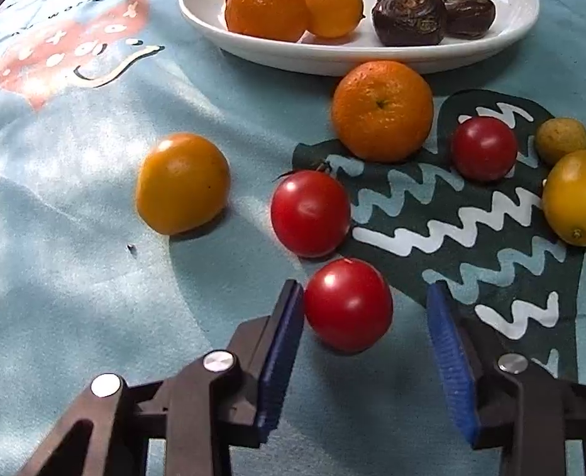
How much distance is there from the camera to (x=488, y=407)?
0.063 metres

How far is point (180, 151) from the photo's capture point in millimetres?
142

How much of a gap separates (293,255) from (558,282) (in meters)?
0.108

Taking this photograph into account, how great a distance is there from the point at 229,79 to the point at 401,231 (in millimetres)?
135

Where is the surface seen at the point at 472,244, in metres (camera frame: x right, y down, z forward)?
(0.072, 0.004, 0.145)

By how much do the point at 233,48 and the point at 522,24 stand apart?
165 mm

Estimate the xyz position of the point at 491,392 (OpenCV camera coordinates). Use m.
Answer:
(0.038, 0.033, 0.066)

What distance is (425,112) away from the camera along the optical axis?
5.78 inches

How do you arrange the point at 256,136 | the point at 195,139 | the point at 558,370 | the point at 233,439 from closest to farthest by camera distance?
the point at 233,439 → the point at 558,370 → the point at 195,139 → the point at 256,136

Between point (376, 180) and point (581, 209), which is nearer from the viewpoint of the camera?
point (581, 209)

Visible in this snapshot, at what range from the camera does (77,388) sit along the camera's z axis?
0.424 ft

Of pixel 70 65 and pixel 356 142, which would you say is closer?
pixel 356 142

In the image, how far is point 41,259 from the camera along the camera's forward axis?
15.9cm

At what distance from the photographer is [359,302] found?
0.114 metres

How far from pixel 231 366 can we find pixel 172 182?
0.278 feet

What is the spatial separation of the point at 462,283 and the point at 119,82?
22.8 centimetres

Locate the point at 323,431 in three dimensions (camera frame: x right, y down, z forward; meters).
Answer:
(0.007, 0.064, 0.116)

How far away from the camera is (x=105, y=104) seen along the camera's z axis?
8.31 inches

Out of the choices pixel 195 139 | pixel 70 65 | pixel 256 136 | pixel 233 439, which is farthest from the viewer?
pixel 70 65

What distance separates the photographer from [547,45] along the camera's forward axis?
21.1 centimetres

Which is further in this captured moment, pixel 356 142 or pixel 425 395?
pixel 356 142

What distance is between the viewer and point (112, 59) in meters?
0.234

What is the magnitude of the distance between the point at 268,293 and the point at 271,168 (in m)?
0.058
